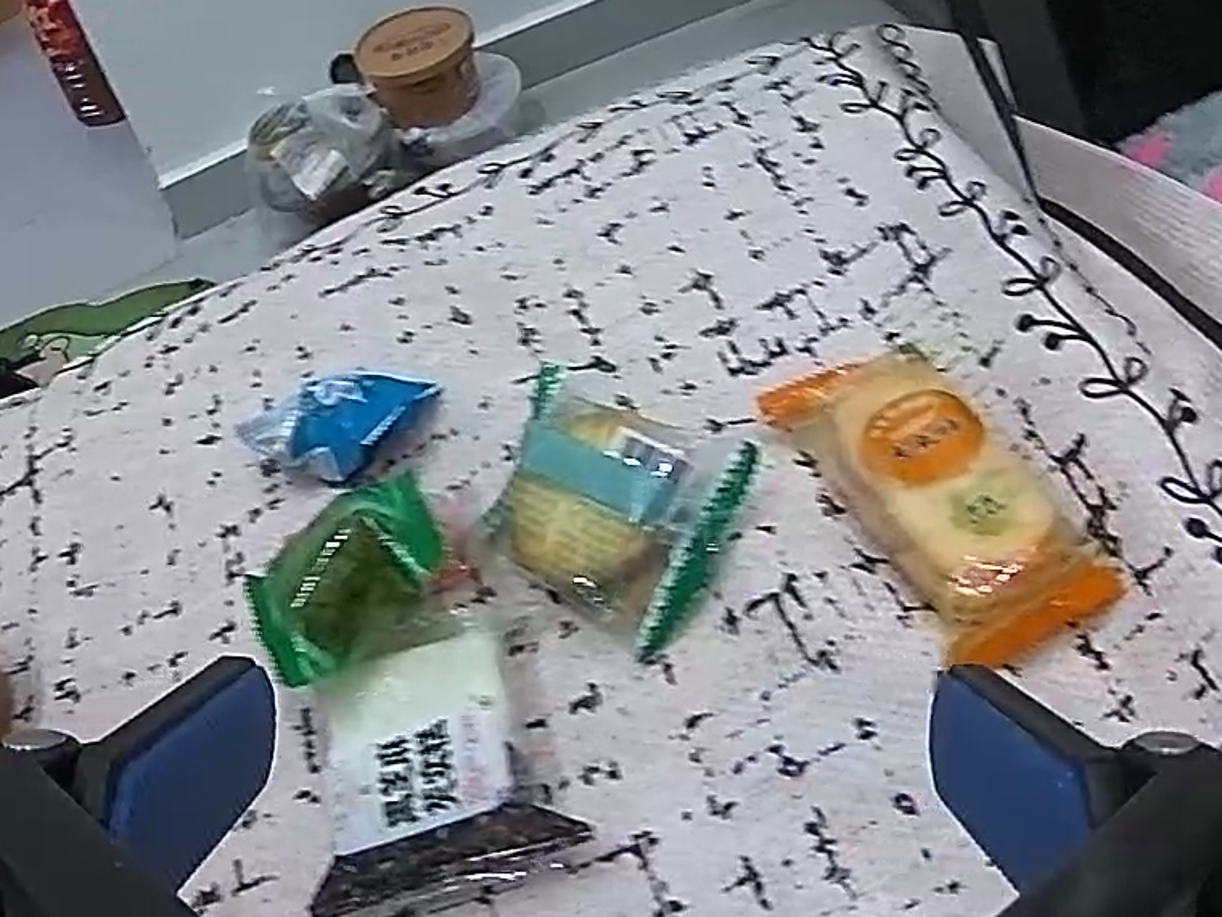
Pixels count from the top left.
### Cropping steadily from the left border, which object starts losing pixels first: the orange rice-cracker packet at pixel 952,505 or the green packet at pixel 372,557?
the green packet

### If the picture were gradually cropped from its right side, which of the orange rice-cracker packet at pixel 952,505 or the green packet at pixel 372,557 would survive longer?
the green packet

